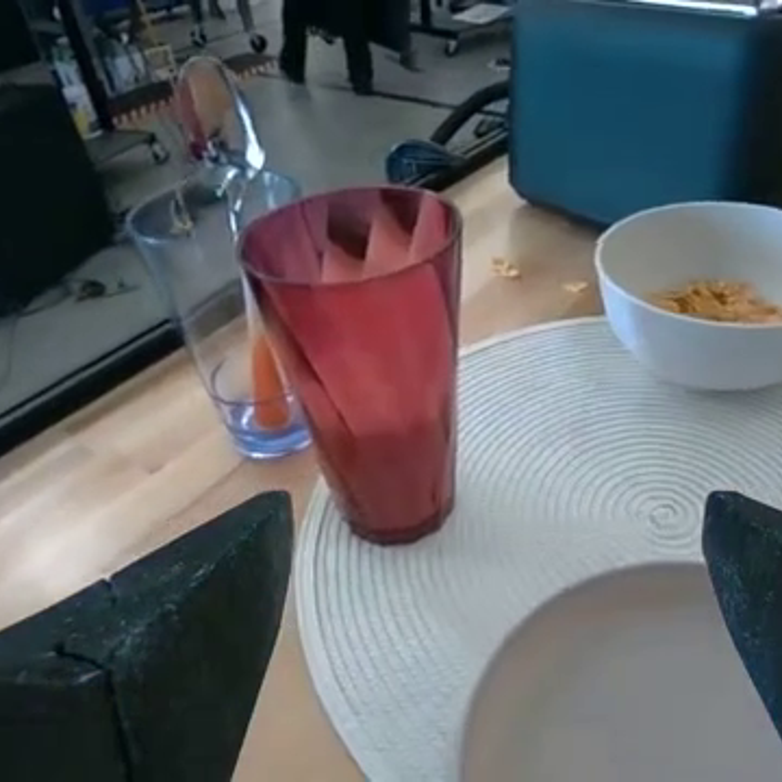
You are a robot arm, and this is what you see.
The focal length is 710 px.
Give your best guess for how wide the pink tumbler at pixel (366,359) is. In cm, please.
7.3 cm, roughly.
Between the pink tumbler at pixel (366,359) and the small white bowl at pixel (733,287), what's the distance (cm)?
Looks like 29.9 cm.
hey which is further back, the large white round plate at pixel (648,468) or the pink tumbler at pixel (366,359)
Probably the large white round plate.
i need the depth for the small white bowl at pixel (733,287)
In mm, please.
Approximately 461 mm.
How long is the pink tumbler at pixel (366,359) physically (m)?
It measures roughly 0.160 m.
